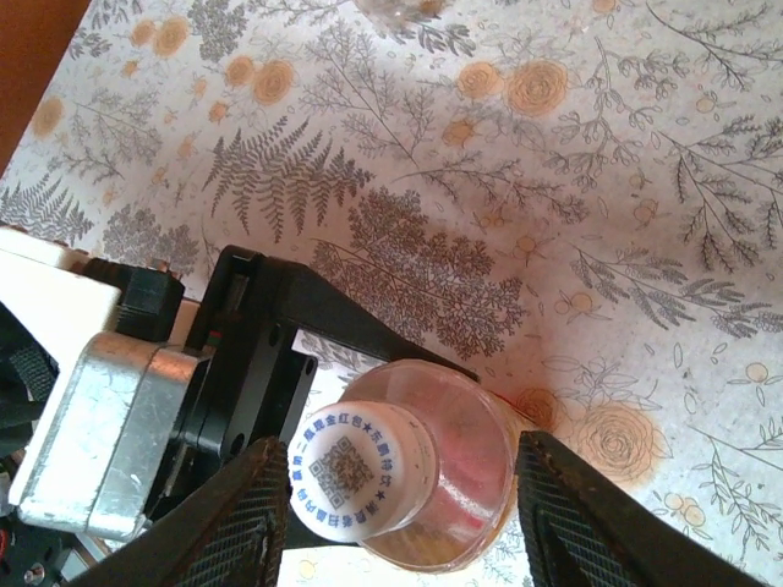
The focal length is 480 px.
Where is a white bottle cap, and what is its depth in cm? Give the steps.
Position in the image: (362, 459)
Edge pixels: (363, 401), (363, 539)
Apparent size = 539 - 401 = 138 px
Real size ~ 3.0 cm
Distance = focal length * real size / apparent size = 480 * 3.0 / 138 = 10.4 cm
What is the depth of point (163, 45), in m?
0.453
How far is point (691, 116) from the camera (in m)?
0.267
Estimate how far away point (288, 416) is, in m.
0.197
